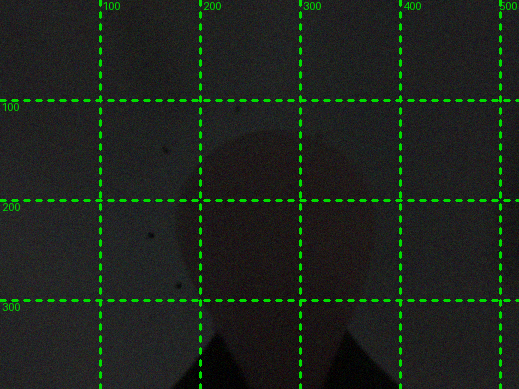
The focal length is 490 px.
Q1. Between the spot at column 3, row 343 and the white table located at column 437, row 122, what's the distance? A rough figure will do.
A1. 21 cm

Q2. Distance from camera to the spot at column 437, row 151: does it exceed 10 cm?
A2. Yes

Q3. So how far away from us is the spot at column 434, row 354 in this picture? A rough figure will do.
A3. 26 cm

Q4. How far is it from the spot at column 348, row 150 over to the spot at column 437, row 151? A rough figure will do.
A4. 4 cm

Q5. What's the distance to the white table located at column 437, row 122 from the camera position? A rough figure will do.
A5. 21 cm

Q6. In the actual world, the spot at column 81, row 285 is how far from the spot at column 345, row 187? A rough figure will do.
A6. 12 cm

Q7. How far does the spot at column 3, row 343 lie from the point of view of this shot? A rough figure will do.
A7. 22 cm

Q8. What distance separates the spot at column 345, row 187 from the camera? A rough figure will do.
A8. 21 cm

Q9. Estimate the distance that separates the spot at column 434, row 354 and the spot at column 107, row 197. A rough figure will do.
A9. 18 cm

